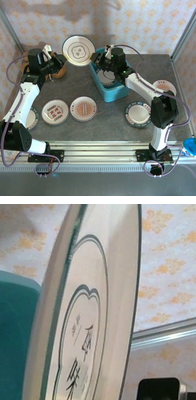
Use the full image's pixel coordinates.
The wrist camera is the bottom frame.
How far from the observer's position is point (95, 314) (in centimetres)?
16.7

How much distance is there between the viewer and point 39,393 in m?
0.074

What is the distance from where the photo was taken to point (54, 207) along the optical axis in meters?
0.485

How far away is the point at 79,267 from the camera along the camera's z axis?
5.28 inches

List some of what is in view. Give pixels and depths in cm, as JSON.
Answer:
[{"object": "plate", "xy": [91, 288], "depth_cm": 15.6}]

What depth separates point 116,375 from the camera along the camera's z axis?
0.740 feet

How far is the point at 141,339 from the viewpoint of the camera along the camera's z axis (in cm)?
91.6

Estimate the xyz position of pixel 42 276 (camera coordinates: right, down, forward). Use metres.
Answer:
(-0.111, -0.051, 0.631)

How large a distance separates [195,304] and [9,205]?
53.2 centimetres

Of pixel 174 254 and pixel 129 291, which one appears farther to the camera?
pixel 174 254

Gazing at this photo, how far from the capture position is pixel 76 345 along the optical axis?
148 millimetres

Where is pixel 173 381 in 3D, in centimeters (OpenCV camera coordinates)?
(6.4, 6.9, 28.6)

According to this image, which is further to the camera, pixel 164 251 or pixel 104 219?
pixel 164 251

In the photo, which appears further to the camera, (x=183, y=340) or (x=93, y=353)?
(x=183, y=340)

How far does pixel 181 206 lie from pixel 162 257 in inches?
4.87

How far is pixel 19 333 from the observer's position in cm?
46.4

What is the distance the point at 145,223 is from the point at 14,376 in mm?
322

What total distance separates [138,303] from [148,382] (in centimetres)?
48.9
